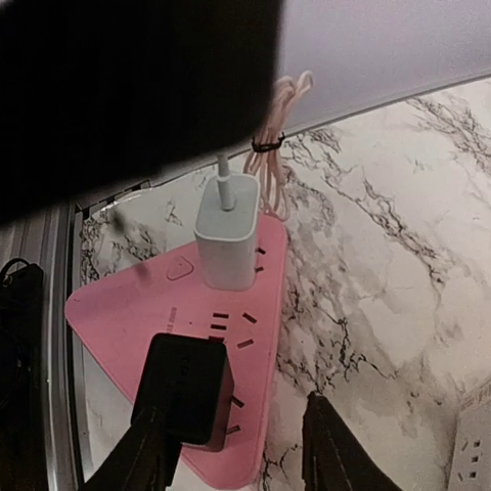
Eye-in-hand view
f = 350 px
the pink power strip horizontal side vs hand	Left
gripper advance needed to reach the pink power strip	3.1in
